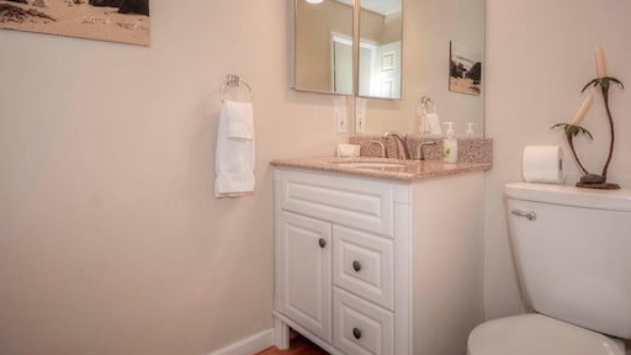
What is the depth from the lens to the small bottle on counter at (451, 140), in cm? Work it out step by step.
Edges: (450, 122), (450, 163)
Actual size across the view ≈ 18.0 cm
Apparent size = 163 - 122 = 41 px
Focal length ≈ 360 px
Depth = focal length × actual size / apparent size = 360 × 18.0 / 41 = 158.0 cm
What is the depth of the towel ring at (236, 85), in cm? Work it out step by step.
Edges: (221, 89), (251, 89)
Actual size across the view ≈ 13.4 cm
Apparent size = 251 - 221 = 30 px
Depth = focal length × actual size / apparent size = 360 × 13.4 / 30 = 160.8 cm
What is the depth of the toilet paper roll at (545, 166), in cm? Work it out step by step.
Edges: (521, 164), (562, 164)
Actual size across the view ≈ 14.4 cm
Apparent size = 562 - 521 = 41 px
Depth = focal length × actual size / apparent size = 360 × 14.4 / 41 = 126.4 cm
